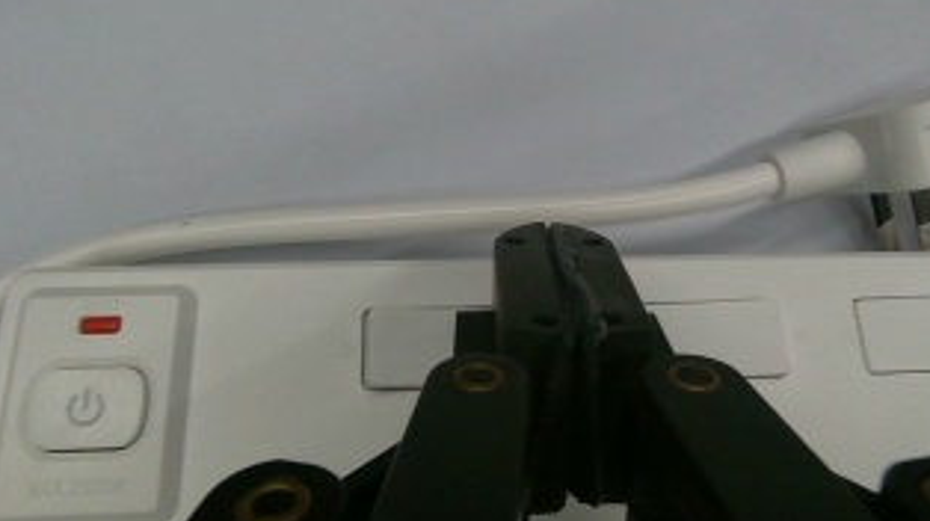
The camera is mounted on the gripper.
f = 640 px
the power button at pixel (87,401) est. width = 13 mm
